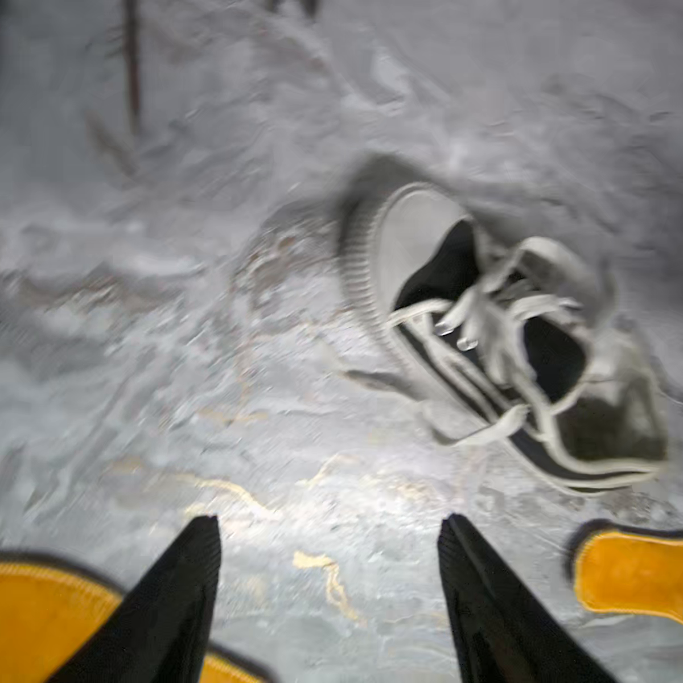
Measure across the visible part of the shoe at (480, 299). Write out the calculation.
Actual span ~ 20.9 cm
Edge pixels: (409, 184), (599, 492)
Span in pixels = sqrt((599 - 409)**2 + (492 - 184)**2) = 362 px
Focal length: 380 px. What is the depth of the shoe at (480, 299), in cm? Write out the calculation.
Depth = focal length * actual span / span in pixels = 380 * 20.9 / 362 = 21.9 cm
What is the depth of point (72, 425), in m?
0.225
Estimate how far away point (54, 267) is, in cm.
22.0
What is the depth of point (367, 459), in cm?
26.8
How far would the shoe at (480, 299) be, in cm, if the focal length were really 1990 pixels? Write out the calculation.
Depth = focal length * actual span / span in pixels = 1990 * 20.9 / 362 = 114.9 cm
